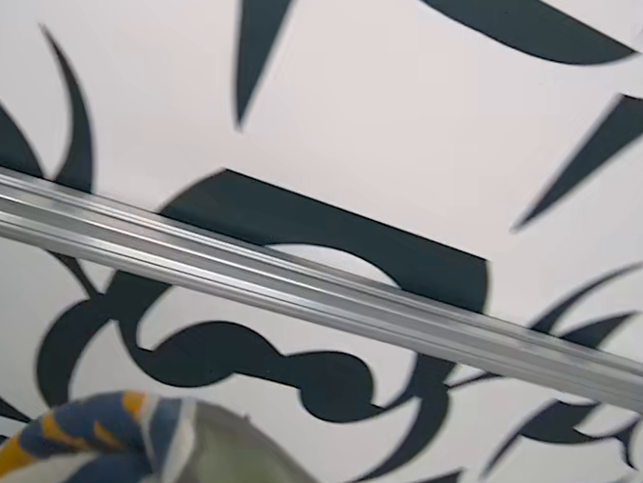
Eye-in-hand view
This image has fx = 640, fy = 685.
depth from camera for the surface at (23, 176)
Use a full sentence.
Measured from the camera, the surface at (23, 176) is 39.4 centimeters away.
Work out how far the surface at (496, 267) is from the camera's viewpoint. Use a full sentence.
By my estimate, the surface at (496, 267) is 53.6 centimeters from the camera.
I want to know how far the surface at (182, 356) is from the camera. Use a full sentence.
The camera sees the surface at (182, 356) at a depth of 51.0 centimeters.
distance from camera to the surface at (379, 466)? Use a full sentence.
Seen from the camera, the surface at (379, 466) lies at a depth of 64.0 centimeters.
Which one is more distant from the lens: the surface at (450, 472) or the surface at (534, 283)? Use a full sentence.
Between the surface at (450, 472) and the surface at (534, 283), the greater distance from the camera belongs to the surface at (450, 472).
